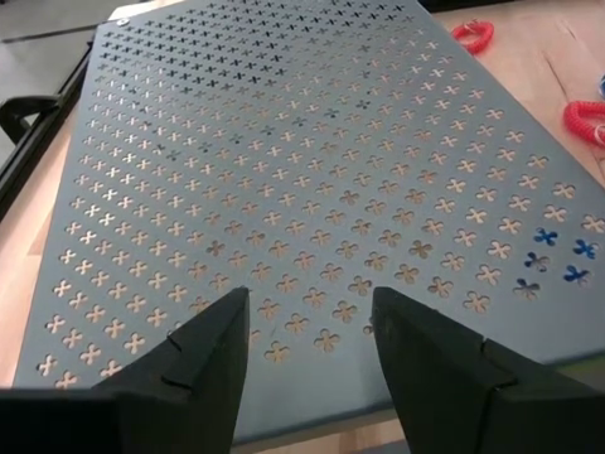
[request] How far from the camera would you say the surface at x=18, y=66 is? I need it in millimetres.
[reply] 2698 mm from the camera.
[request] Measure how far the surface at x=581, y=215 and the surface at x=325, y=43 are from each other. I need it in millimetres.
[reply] Roughly 160 mm.
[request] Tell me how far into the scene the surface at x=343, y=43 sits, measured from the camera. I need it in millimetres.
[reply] Its depth is about 232 mm.
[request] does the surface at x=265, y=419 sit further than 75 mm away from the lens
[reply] yes
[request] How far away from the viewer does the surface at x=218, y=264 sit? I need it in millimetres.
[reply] 150 mm, roughly.
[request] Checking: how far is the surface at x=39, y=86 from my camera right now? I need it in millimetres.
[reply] 2470 mm from the camera.
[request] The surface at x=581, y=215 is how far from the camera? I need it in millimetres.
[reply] Its depth is about 141 mm.
